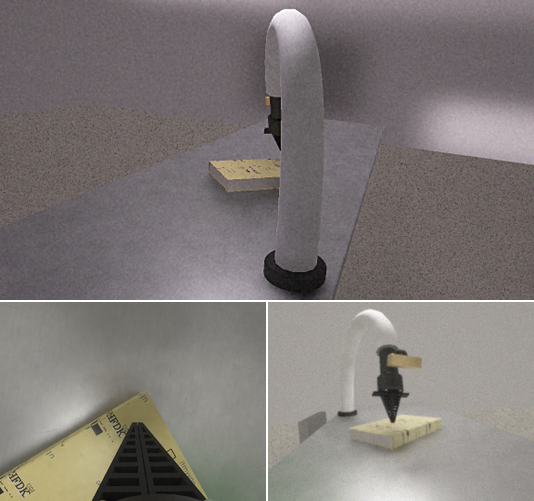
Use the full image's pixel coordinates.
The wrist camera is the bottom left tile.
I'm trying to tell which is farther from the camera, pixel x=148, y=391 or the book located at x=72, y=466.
pixel x=148, y=391

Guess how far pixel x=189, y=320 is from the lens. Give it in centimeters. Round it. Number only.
18

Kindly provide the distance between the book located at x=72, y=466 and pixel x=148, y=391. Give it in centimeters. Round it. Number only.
11

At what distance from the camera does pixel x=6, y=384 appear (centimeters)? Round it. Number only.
15

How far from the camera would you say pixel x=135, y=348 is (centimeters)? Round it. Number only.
17

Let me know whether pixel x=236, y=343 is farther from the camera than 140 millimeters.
Yes.

